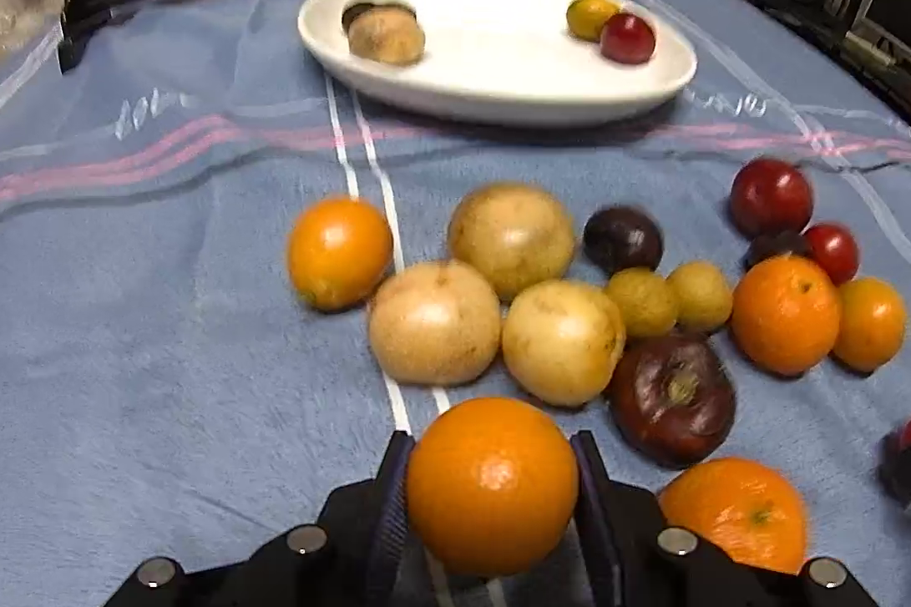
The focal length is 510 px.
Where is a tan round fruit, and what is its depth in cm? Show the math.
Pixel: (561, 331)
Endpoints: (507, 315), (615, 365)
Apparent size = sqrt((615 - 507)^2 + (365 - 315)^2) = 119 px
Physical size: about 3.4 cm
Distance = focal length * physical size / apparent size = 510 * 3.4 / 119 = 14.6 cm
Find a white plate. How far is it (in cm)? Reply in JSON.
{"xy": [500, 59], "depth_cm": 30.0}
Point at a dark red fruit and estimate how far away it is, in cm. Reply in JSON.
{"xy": [770, 195], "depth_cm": 20.4}
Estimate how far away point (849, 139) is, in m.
0.305
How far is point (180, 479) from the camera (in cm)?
12.6
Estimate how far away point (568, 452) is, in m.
0.106
